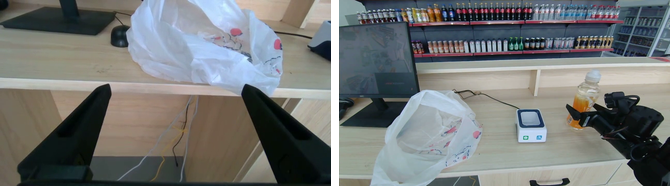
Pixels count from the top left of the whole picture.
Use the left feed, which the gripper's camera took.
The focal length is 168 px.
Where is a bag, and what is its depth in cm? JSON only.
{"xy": [207, 46], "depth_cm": 17.8}
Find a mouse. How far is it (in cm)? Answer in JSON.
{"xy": [120, 35], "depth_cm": 36.3}
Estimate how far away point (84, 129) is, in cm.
8.8
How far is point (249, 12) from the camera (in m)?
0.353
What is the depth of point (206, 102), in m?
0.724
